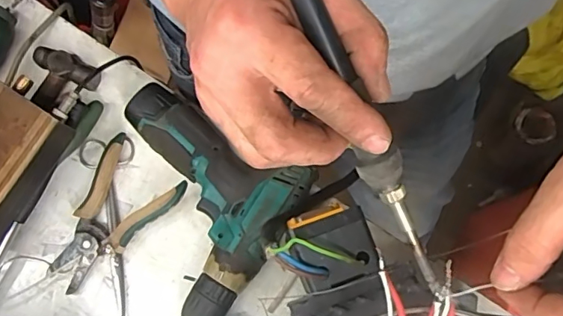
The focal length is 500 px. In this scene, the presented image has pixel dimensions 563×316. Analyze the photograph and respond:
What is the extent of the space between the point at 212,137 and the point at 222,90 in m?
0.26

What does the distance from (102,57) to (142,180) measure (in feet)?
0.49

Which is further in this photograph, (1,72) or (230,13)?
(1,72)

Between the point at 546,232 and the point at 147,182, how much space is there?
37.8cm

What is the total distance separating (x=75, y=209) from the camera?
1.642ft

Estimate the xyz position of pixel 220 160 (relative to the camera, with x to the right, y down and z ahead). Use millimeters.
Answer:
(-57, 2, 465)

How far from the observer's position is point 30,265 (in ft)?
1.60

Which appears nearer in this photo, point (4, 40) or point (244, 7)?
point (244, 7)

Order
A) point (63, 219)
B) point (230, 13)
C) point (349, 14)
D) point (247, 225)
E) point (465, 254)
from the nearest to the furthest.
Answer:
point (230, 13)
point (349, 14)
point (247, 225)
point (63, 219)
point (465, 254)

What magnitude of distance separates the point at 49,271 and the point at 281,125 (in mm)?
364

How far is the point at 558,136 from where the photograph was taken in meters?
1.22

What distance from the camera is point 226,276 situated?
1.446ft

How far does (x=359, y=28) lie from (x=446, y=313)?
164 millimetres

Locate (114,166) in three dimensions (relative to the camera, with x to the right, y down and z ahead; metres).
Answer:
(-0.172, 0.009, 0.503)

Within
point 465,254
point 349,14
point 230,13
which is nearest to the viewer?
point 230,13

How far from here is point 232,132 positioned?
0.799ft

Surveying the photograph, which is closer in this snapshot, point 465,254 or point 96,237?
point 96,237

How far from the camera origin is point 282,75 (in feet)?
0.71

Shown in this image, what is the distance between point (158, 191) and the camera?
20.01 inches

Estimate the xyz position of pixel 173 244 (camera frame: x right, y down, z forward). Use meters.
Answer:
(-0.110, 0.088, 0.495)

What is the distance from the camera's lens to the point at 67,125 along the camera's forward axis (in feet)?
1.54

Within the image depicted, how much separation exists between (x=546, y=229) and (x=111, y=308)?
0.39 metres

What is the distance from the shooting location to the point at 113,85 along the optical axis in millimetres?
537
